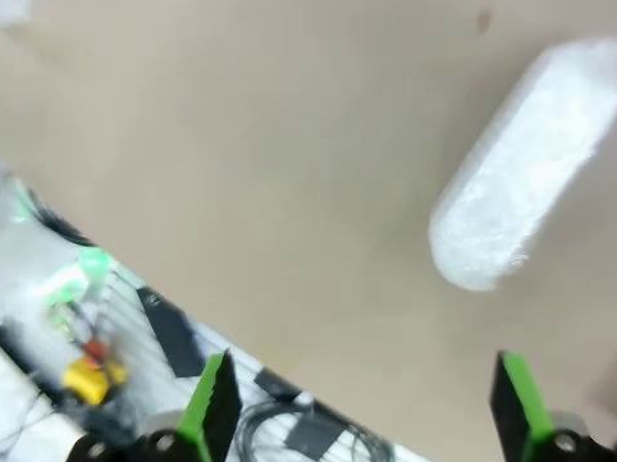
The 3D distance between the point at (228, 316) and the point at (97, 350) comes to 377 mm.
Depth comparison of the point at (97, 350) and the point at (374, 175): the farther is the point at (97, 350).
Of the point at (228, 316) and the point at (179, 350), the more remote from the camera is the point at (179, 350).
